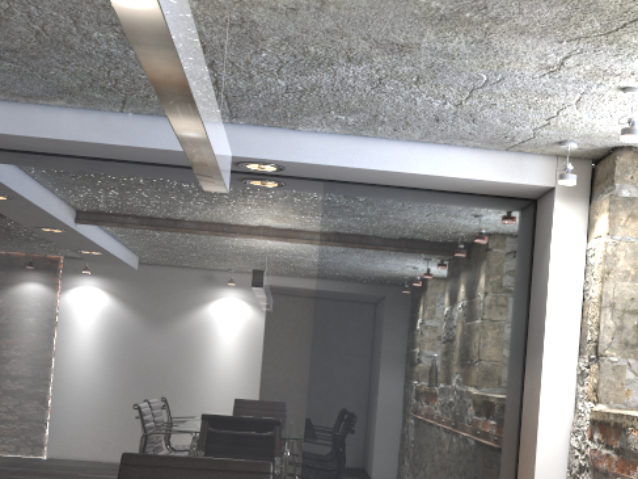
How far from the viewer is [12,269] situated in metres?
5.35

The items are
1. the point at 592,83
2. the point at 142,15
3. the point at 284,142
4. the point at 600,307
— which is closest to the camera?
the point at 142,15

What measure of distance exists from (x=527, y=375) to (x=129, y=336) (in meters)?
1.82

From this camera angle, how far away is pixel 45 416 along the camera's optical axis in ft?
17.3

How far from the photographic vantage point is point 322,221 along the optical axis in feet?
17.6

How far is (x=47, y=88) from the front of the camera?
15.5 ft

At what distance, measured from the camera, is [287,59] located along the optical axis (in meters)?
3.93

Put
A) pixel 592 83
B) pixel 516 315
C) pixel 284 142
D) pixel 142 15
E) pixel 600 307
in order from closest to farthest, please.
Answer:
pixel 142 15 → pixel 592 83 → pixel 600 307 → pixel 284 142 → pixel 516 315

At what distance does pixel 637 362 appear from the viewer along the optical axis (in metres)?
4.63

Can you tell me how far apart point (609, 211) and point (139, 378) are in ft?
7.26

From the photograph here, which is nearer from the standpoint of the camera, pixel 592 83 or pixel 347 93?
pixel 592 83

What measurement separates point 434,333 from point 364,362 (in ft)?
1.14

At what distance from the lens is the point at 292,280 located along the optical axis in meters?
5.37

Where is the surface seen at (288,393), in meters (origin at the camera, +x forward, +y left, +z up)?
(5.31, 0.14, -0.70)

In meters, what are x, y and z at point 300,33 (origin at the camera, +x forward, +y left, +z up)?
(3.61, 0.05, 0.62)

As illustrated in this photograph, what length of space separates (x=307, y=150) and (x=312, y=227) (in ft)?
1.63

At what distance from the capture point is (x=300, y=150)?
5.02 metres

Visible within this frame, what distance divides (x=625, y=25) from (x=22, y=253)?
3115 mm

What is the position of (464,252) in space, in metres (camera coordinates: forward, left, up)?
(5.38, -0.67, -0.06)

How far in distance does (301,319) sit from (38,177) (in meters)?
1.33

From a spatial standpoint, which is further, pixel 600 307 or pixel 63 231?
pixel 63 231

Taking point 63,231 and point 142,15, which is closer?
point 142,15

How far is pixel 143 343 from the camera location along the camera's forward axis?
210 inches
